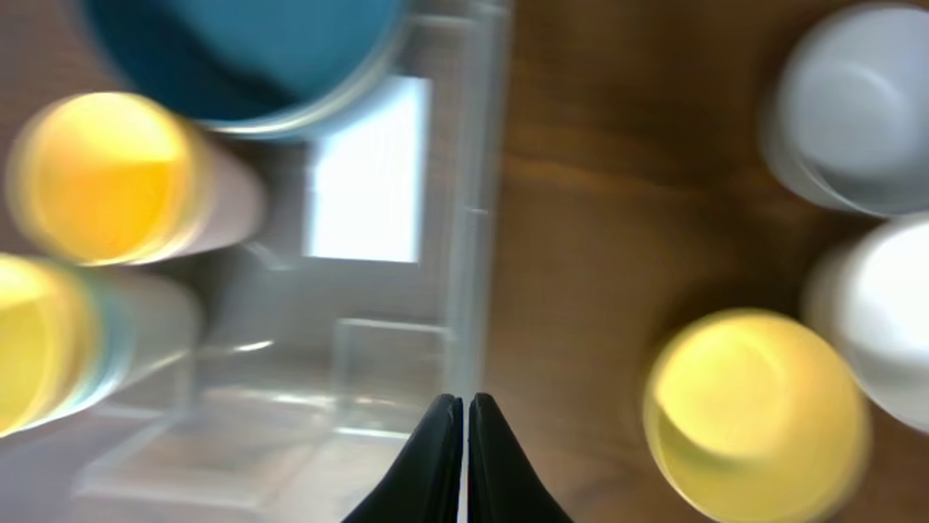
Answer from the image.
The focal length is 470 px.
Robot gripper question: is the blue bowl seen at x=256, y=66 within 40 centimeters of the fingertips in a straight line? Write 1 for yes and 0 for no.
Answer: 1
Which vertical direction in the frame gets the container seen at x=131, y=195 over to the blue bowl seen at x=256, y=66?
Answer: up
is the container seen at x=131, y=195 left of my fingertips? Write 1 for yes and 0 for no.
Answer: 1
